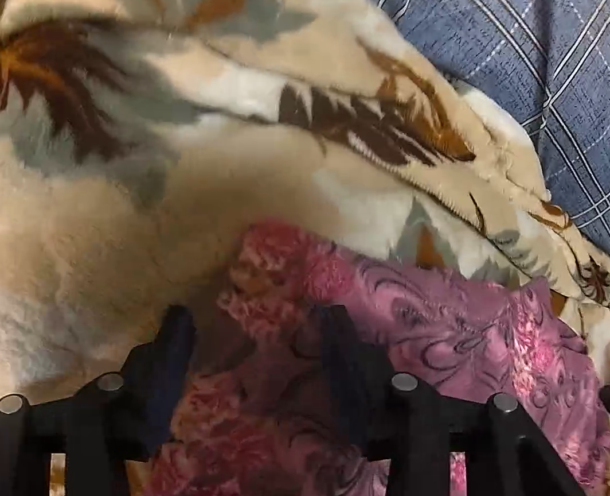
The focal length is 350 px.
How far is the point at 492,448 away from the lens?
2.29 inches

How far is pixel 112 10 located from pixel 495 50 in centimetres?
26.1

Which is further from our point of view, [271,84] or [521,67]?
[521,67]

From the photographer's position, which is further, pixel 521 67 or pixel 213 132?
pixel 521 67

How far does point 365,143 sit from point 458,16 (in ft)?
0.53

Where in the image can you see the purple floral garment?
[419, 364]

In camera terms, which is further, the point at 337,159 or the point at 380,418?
the point at 337,159

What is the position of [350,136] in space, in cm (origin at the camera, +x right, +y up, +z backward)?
(2.0, 4.8, -14.8)

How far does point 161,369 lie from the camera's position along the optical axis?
0.08 metres

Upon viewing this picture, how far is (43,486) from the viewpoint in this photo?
0.05 m

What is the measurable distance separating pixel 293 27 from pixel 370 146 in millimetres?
66

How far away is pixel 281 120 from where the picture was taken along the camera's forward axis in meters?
0.13

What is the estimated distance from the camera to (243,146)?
0.385ft

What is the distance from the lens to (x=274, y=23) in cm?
13.5

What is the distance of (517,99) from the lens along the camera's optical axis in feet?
0.77

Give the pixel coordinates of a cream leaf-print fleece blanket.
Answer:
(46, 221)

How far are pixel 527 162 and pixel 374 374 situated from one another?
0.23 m

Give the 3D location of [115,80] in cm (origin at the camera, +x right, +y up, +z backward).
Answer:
(-6.2, 5.5, -9.4)

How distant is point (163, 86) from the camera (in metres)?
0.10
